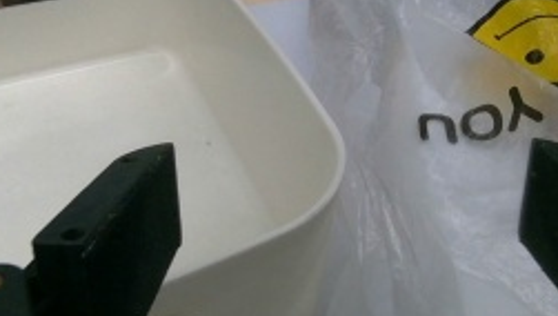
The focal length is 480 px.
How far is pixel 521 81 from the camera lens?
1.080ft

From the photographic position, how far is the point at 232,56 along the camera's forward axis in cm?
25.4

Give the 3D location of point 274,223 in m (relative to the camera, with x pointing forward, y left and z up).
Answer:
(0.248, 0.002, -0.033)

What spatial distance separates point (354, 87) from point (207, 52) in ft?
0.357

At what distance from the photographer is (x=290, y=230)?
135mm

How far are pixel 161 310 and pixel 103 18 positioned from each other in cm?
26.8

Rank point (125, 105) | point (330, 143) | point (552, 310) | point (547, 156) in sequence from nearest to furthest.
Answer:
point (547, 156) < point (330, 143) < point (552, 310) < point (125, 105)

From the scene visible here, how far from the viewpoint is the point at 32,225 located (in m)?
0.255

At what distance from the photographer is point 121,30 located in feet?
1.153

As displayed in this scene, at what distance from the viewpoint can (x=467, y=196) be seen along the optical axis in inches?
10.51

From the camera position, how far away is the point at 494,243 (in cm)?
24.4

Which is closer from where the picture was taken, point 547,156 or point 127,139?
point 547,156

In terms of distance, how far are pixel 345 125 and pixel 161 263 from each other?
0.769 ft

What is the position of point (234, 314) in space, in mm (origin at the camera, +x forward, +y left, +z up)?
(153, 14, -49)

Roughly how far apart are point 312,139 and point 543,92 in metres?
0.222

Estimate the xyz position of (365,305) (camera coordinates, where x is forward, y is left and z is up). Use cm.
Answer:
(22.2, -4.0, -6.8)

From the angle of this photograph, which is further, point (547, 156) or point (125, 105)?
point (125, 105)

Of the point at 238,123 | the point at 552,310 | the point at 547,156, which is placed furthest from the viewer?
the point at 238,123

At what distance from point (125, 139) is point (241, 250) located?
19.5 centimetres

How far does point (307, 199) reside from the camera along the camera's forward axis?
19.6 cm

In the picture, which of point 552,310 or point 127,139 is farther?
point 127,139

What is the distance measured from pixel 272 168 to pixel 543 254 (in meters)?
0.153

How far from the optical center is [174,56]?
0.358 m
